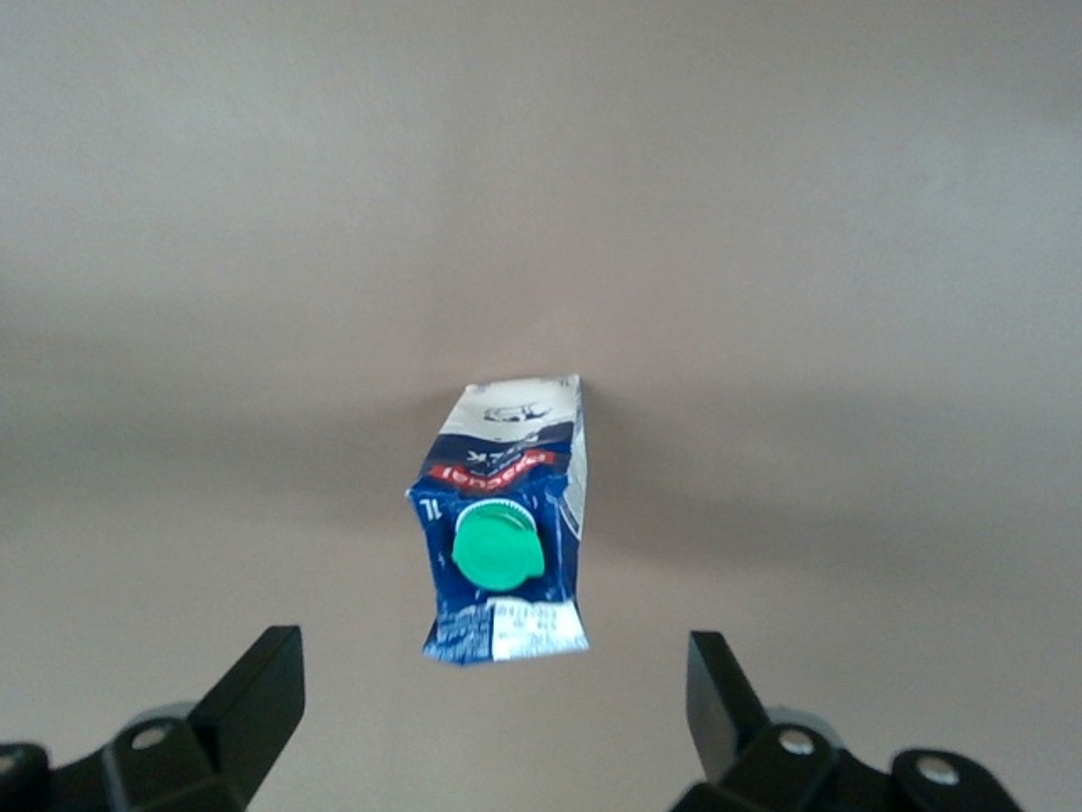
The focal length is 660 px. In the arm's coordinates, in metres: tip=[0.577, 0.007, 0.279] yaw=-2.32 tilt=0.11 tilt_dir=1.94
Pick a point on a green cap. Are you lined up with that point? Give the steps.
Green cap: pixel (497, 554)
Spot straight below the gripper: (524, 524)
Error right in the image ≈ -0.010 m
Error up in the image ≈ -0.012 m
Image right, in the arm's axes = (cos(yaw), sin(yaw)) = (cos(-2.32), sin(-2.32)) = (-0.681, -0.732)
Image up, in the arm's axes = (-sin(yaw), cos(yaw)) = (0.732, -0.681)
Move = error right * image right + error up * image up = -0.010 * (-0.681, -0.732) + (-0.012) * (0.732, -0.681) = (-0.002, 0.015) m
New position = tip + move = (0.577, 0.007) + (-0.002, 0.015) = (0.575, 0.022) m
Distance to move = sqrt((-0.002)^2 + 0.015^2) = 0.015 m
Lined up (within 0.02 m)? 0.015 < 0.02, so yes
